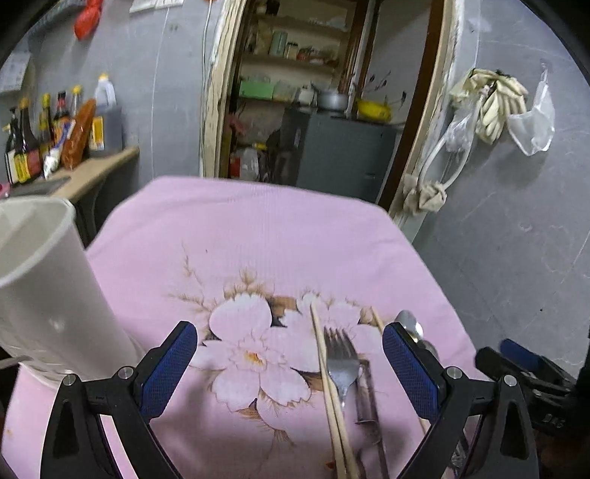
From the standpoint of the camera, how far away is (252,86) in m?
1.40

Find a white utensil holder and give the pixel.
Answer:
[42, 290]

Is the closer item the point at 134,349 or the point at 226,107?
the point at 134,349

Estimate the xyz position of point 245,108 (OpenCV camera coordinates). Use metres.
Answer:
(-0.392, -1.069, 1.632)

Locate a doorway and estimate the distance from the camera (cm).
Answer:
[324,90], 120.7 cm

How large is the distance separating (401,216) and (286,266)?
0.74 m

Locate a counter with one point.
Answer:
(90,173)

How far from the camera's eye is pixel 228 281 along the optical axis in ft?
0.68

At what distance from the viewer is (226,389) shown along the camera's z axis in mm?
127

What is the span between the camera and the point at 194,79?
1.557ft

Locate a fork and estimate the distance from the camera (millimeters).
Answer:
(343, 367), 150 millimeters

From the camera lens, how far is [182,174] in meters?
0.63

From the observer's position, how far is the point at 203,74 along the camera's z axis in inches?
18.65

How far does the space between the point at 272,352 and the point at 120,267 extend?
0.17 metres

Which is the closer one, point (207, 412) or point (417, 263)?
point (207, 412)

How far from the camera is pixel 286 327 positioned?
0.18 meters

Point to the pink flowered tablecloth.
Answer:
[256, 237]

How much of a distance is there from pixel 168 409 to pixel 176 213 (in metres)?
0.23

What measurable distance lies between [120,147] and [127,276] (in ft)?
1.76

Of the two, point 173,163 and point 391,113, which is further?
point 391,113

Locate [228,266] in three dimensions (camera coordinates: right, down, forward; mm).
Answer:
(-66, 26, 223)

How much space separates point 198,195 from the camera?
1.076 ft
